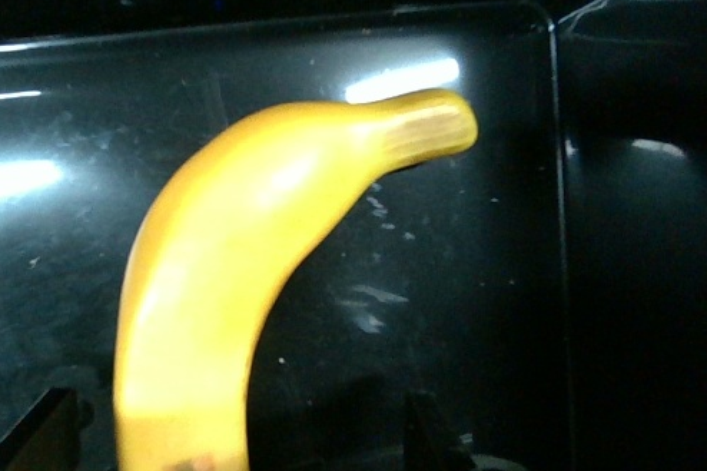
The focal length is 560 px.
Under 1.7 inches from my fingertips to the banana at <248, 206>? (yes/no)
no
